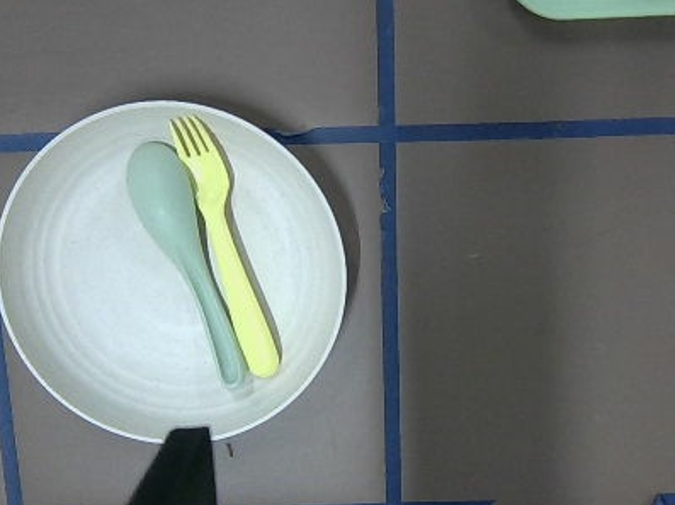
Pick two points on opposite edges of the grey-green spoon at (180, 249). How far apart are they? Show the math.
Actual span: about 14.6 cm
Endpoints: (145, 143), (225, 383)
Apparent span = sqrt((225 - 145)^2 + (383 - 143)^2) = 253 px
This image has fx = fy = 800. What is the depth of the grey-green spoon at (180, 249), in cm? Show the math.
Depth = focal length * actual span / apparent span = 800 * 14.6 / 253 = 46.2 cm
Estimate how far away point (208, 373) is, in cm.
48.0
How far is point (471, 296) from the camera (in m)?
0.475
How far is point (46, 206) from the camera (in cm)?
44.7
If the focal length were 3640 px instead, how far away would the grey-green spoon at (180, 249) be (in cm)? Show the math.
Depth = focal length * actual span / apparent span = 3640 * 14.6 / 253 = 210.1 cm
